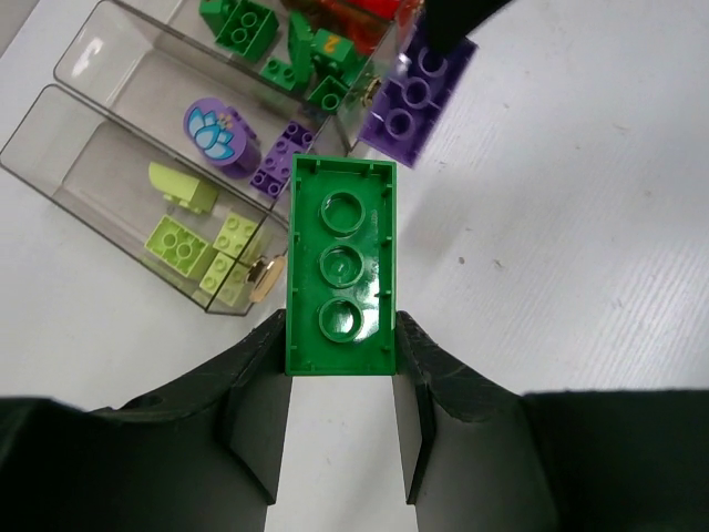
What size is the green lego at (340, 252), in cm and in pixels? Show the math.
Actual span ≈ 6.2 cm
Opposite edges: (340, 159), (340, 374)
Span in the image = 374 - 159 = 215 px
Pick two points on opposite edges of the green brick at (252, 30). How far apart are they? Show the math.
Actual span ≈ 3.9 cm
Opposite edges: (229, 17), (271, 42)
Span in the image = √((271 - 229)² + (42 - 17)²) = 49 px
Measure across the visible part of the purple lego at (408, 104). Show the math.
Actual span ≈ 5.0 cm
Opposite edges: (383, 152), (436, 53)
Span in the image = √((436 - 383)² + (152 - 53)²) = 112 px
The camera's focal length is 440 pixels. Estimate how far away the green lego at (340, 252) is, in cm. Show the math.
Depth = focal length · actual span / span in the image = 440 · 6.2 / 215 = 12.7 cm
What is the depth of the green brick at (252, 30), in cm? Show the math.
Depth = focal length · actual span / span in the image = 440 · 3.9 / 49 = 35.0 cm
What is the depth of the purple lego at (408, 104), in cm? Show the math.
Depth = focal length · actual span / span in the image = 440 · 5.0 / 112 = 19.6 cm
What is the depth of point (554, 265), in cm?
31.9
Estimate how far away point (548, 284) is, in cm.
31.8
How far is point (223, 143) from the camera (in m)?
0.337
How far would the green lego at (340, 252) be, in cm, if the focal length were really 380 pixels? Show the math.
Depth = focal length · actual span / span in the image = 380 · 6.2 / 215 = 11.0 cm
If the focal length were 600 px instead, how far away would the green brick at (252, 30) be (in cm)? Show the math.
Depth = focal length · actual span / span in the image = 600 · 3.9 / 49 = 47.8 cm
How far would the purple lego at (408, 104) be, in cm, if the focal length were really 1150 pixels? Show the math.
Depth = focal length · actual span / span in the image = 1150 · 5.0 / 112 = 51.3 cm
